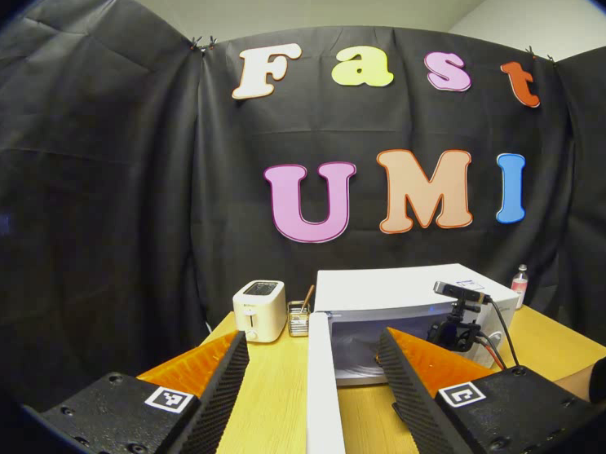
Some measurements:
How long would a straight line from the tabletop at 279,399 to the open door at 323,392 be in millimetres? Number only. 303
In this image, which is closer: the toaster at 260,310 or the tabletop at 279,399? tabletop
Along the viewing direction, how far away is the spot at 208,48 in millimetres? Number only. 872
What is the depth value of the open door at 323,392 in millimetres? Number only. 223
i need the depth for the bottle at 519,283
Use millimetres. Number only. 653
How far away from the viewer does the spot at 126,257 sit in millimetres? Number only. 601
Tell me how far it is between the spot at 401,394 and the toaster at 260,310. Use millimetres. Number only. 603
